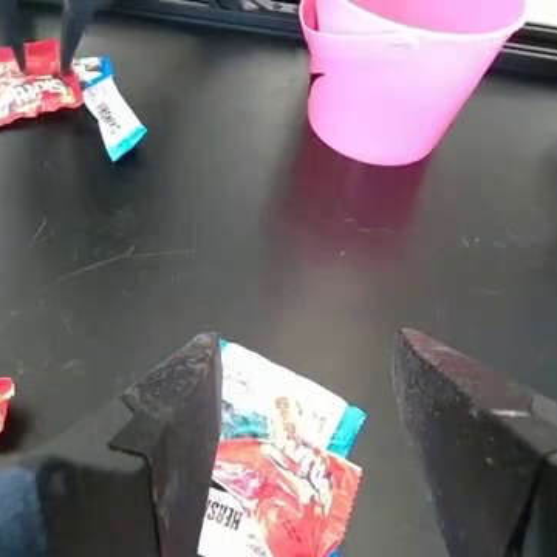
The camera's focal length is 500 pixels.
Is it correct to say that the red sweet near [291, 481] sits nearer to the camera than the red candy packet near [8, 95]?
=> yes
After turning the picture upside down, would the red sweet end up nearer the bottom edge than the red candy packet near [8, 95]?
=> no
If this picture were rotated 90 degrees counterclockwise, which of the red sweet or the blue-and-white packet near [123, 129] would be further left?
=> the blue-and-white packet
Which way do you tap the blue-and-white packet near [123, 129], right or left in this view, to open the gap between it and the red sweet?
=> left
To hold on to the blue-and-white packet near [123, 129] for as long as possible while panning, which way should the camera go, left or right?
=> left
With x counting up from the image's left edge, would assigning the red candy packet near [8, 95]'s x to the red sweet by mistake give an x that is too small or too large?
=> too small
